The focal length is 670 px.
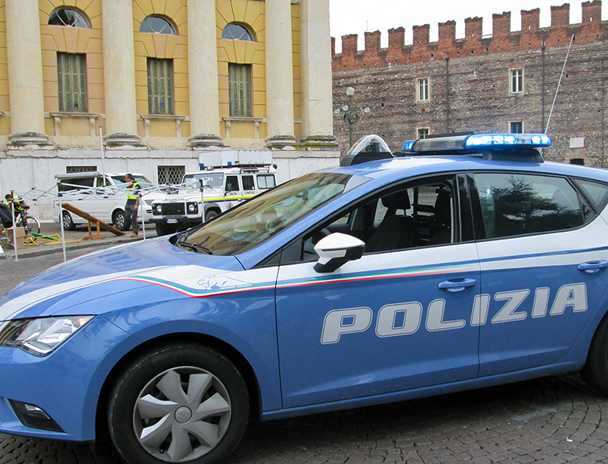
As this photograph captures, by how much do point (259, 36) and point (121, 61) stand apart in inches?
236

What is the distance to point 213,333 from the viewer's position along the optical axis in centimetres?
340

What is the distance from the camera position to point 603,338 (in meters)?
4.25

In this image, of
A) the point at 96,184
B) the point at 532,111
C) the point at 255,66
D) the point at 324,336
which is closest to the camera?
the point at 324,336

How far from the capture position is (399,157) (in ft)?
15.8

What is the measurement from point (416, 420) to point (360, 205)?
1417 mm

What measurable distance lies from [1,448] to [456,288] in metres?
2.85

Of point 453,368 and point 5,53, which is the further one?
point 5,53

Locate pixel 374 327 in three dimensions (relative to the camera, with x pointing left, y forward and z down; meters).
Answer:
(-0.39, 3.67, 0.53)

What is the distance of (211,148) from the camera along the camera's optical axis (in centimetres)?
2750

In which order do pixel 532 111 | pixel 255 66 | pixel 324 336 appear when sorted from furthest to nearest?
pixel 532 111 > pixel 255 66 > pixel 324 336

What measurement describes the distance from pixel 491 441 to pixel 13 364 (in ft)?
8.61

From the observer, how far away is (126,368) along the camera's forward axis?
335cm

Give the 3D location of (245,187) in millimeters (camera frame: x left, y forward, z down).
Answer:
(1694, 19713, -1299)

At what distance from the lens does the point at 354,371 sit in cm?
366

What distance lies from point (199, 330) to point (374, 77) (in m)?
56.7

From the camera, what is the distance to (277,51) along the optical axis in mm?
28718

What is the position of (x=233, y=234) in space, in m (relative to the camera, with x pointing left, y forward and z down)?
(0.44, 4.20, 0.02)

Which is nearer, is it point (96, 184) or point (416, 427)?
point (416, 427)

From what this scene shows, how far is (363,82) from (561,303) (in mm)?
56288

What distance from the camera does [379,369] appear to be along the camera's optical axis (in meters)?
3.71

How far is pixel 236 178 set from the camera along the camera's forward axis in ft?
64.8

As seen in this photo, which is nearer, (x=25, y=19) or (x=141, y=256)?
(x=141, y=256)
